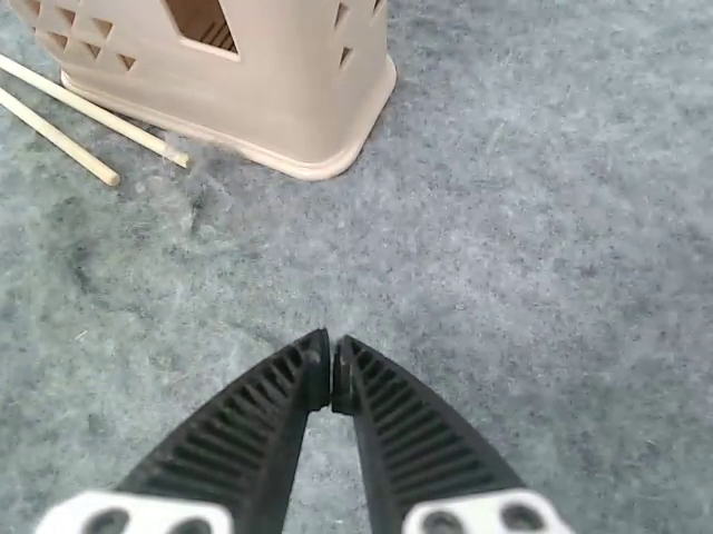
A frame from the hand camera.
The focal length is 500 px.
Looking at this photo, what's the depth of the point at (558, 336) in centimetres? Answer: 17.1 cm.
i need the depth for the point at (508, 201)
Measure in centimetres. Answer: 19.2 cm.
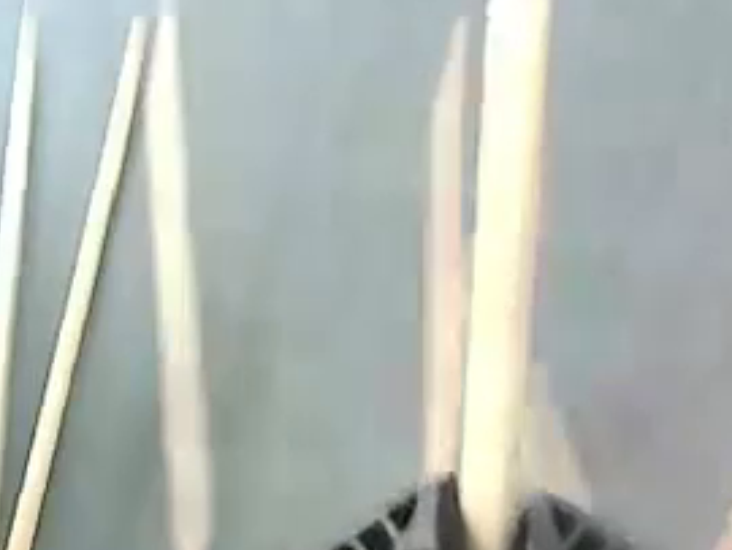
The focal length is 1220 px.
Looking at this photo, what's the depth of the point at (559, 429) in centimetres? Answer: 36.4 cm.
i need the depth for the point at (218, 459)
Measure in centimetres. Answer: 35.7 cm.
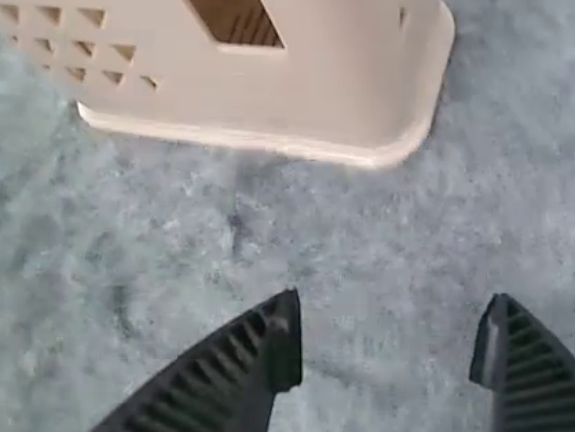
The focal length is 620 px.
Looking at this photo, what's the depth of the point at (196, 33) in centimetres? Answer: 17.2 cm.
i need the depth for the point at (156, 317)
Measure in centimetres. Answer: 20.8 cm.
